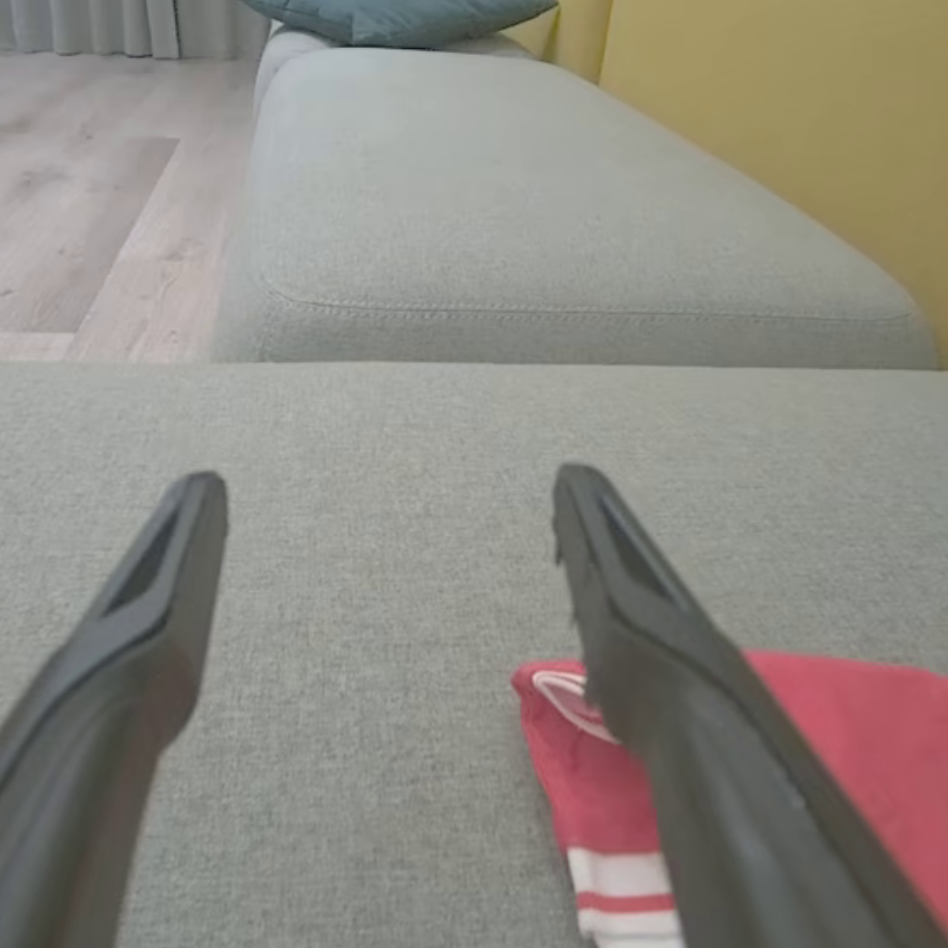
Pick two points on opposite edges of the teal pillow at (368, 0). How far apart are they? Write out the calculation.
Real size ≈ 65.4 cm
Edges: (240, 0), (553, 0)
Size in the image = 553 − 240 = 313 px
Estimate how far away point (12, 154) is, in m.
2.05
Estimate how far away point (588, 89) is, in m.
1.31
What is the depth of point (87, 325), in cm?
126.5
